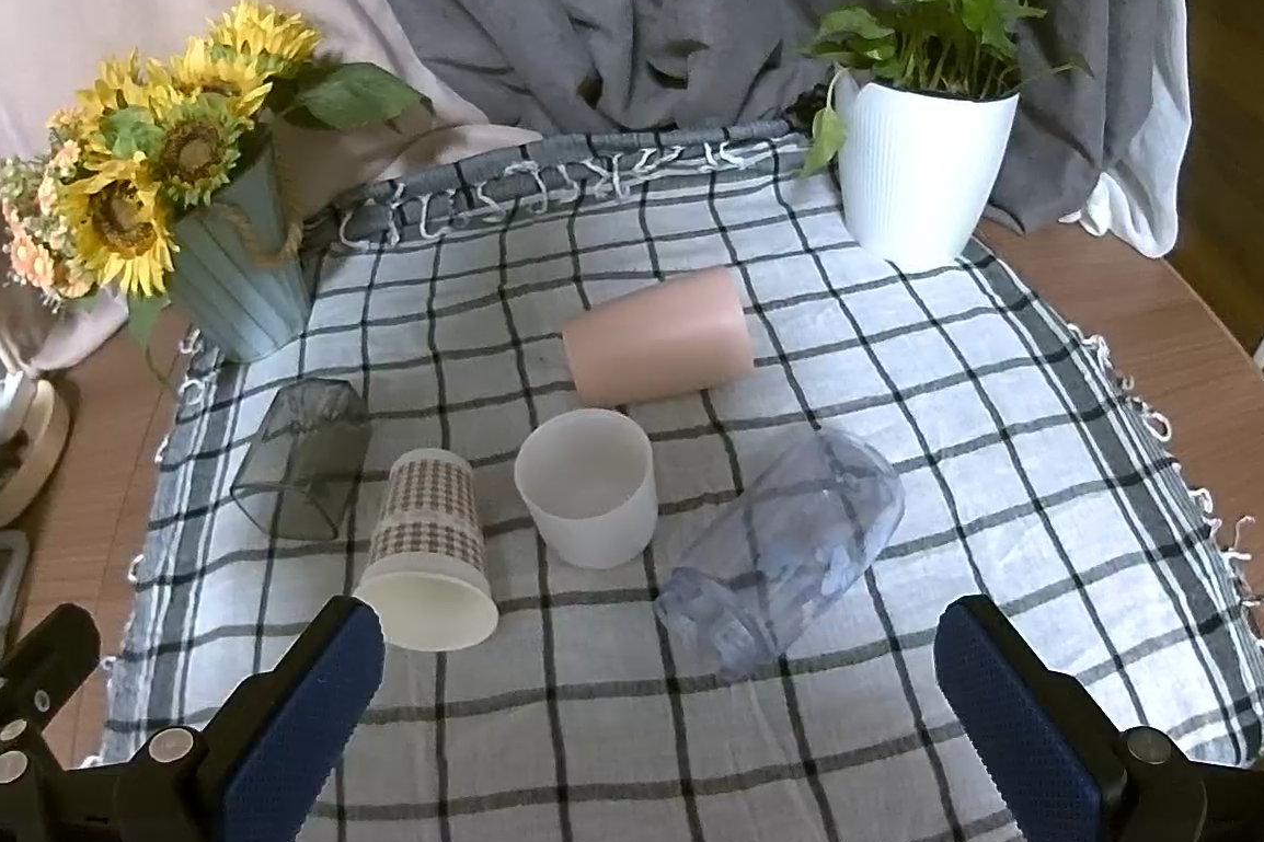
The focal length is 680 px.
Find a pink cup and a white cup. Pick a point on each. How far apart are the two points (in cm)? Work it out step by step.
Pink cup: pixel (657, 335), depth ≈ 40.3 cm
White cup: pixel (586, 486), depth ≈ 32.6 cm
Gap across the image ≈ 8.9 cm
Depth gap = 40.3 − 32.6 = 7.7 cm
Distance = √(gap across the image² + depth gap²) = √(8.9² + 7.7²) = 11.8 cm
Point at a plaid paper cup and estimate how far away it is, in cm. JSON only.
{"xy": [429, 549], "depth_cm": 30.8}
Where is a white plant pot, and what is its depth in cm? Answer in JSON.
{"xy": [924, 169], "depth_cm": 43.8}
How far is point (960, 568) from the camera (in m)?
0.341
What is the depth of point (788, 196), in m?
0.590
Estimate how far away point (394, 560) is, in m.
0.300
